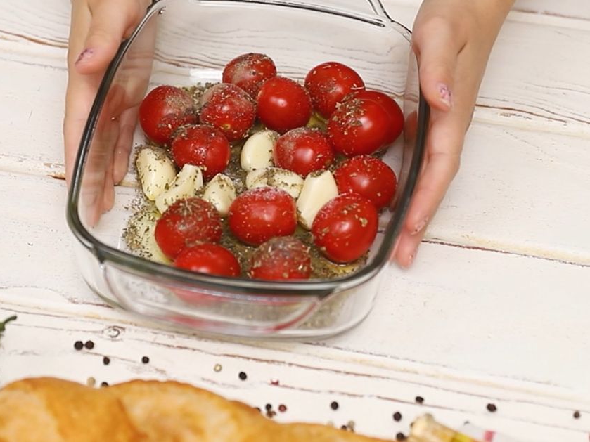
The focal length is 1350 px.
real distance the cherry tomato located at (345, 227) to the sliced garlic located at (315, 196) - 3.2 centimeters.
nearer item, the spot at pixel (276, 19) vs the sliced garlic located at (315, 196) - The sliced garlic located at (315, 196).
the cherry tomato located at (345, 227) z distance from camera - 67.4 centimeters.
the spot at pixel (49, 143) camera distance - 77.0 centimeters.
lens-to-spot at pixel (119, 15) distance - 73.7 centimeters.
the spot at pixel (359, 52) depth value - 79.8 centimeters.
